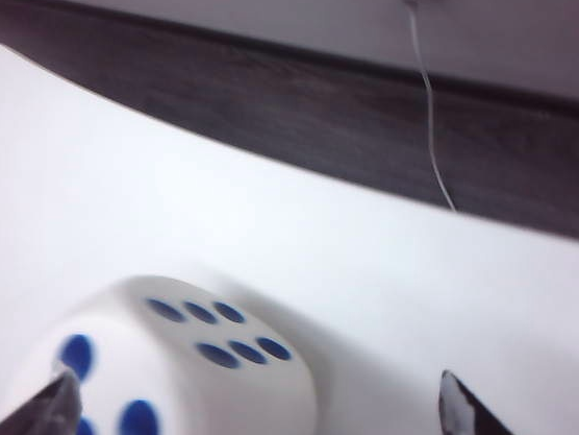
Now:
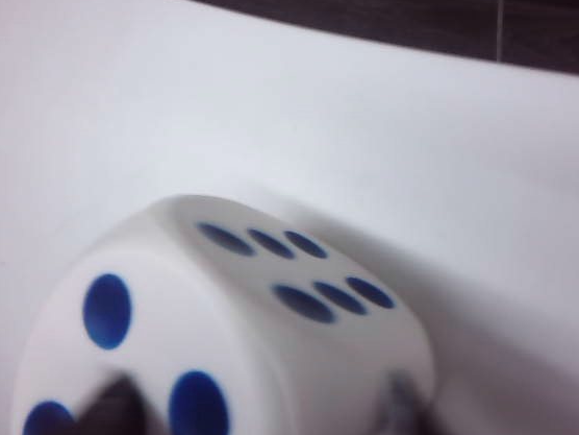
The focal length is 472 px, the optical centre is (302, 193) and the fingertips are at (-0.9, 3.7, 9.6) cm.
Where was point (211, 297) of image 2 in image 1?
[150, 351]
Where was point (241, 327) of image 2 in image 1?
[170, 371]
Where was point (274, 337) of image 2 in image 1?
[197, 377]
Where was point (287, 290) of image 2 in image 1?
[207, 346]
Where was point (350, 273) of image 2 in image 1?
[260, 334]
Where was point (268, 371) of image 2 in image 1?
[189, 401]
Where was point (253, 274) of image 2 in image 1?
[182, 336]
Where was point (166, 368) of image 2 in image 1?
[117, 398]
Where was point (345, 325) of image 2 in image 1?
[248, 371]
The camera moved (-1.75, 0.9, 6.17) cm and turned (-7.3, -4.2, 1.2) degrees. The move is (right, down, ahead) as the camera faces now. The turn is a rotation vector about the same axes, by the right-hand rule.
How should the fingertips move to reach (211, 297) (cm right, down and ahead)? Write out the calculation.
In image 1: (150, 351)
Lens distortion: small
Without the rotation = (150, 351) rotated by (7.3, 4.2, -1.2) degrees = (194, 287)
Parallax in x = 194 − 211 = -17 px
Pixels from centre = 194 − 302 = -108 px
Depth = (focal length × move right − pixels from centre × move ahead) / parallax = (472 × (-1.75) − (-108) × 6.17) / (-17) = (-826 − (-666.36)) / (-17) = -159.64 / (-17) = 9.4 cm
Right of the camera = (x − centre x) × depth / focal length = (211 − 302) × 9.4 / 472 = -1.8 cm
Down from the camera = (y − centre y) × depth / focal length = (297 − 193) × 9.4 / 472 = 2.1 cm
From the fingertips = (right, down, depth) − fingertips = (-1.8, 2.1, 9.4) − (-0.9, 3.7, 9.6) = (-0.9, -1.6, -0.2) cm
Is that point where the fingertips would close? maybe
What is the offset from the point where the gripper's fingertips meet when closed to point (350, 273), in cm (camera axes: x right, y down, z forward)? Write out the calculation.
In image 1: (260, 334)
Lens distortion: small
Without the rotation = (260, 334) rotated by (7.3, 4.2, -1.2) degrees = (298, 271)
Parallax in x = 298 − 350 = -52 px
Pixels from centre = 298 − 302 = -4 px
Depth = (focal length × move right − pixels from centre × move ahead) / parallax = (472 × (-1.75) − (-4) × 6.17) / (-52) = (-826 − (-24.68)) / (-52) = -801.32 / (-52) = 15.4 cm
Right of the camera = (x − centre x) × depth / focal length = (350 − 302) × 15.4 / 472 = 1.6 cm
Down from the camera = (y − centre y) × depth / focal length = (273 − 193) × 15.4 / 472 = 2.6 cm
From the fingertips = (right, down, depth) − fingertips = (1.6, 2.6, 15.4) − (-0.9, 3.7, 9.6) = (2.5, -1.1, 5.8) cm
Is that point where the fingertips would close? no
